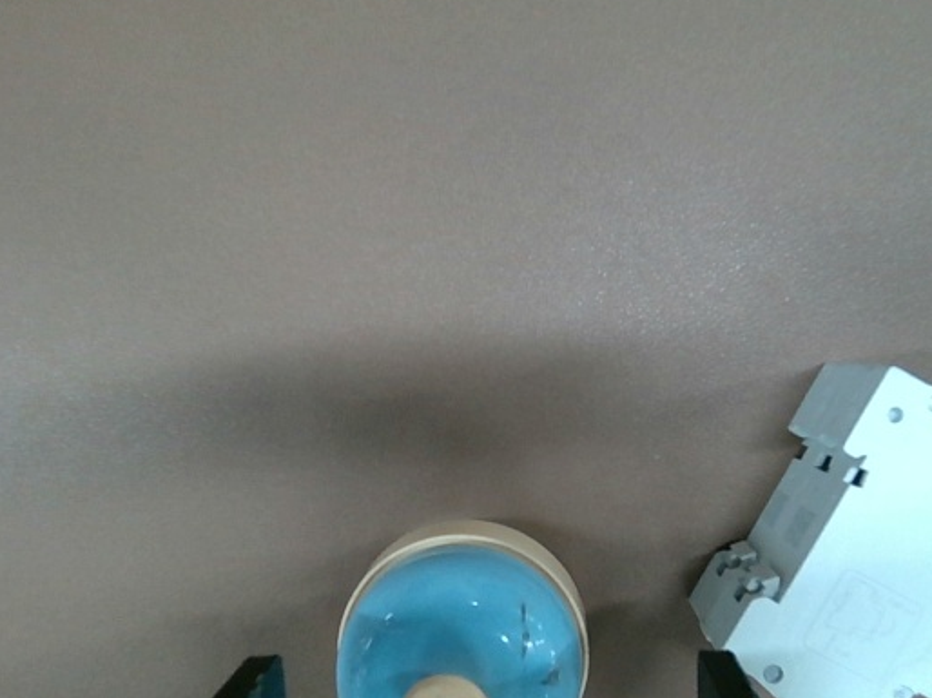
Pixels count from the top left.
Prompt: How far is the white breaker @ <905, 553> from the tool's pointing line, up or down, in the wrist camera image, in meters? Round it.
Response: up 0.03 metres

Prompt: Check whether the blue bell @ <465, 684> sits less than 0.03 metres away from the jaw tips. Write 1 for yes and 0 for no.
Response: 1

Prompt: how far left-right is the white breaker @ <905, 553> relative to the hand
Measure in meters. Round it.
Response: right 0.09 metres

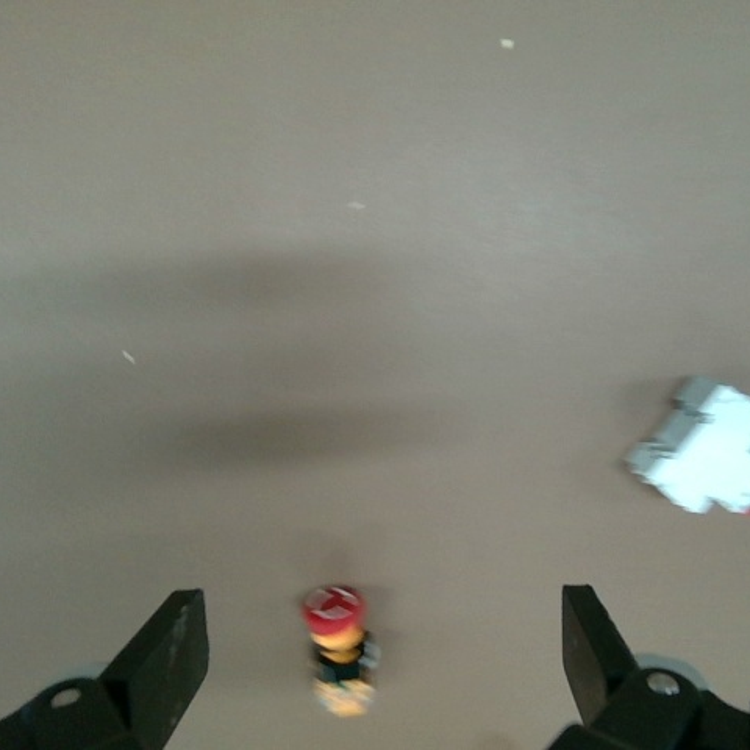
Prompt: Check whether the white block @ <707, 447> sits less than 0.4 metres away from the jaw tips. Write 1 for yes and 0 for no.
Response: 1

